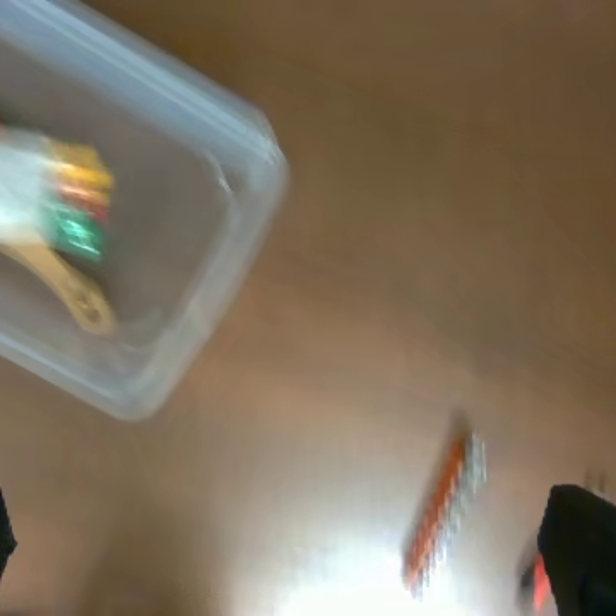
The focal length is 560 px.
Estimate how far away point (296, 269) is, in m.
0.416
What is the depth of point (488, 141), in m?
0.417
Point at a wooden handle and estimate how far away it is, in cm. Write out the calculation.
Location: (77, 291)
Edges: (25, 245), (113, 328)
Apparent span = √((113 − 25)² + (328 − 245)²) = 121 px
Real span ≈ 8.5 cm
Depth = focal length × real span / apparent span = 560 × 8.5 / 121 = 39.3 cm
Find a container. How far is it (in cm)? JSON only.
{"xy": [55, 65], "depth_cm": 39.4}
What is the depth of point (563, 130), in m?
0.419
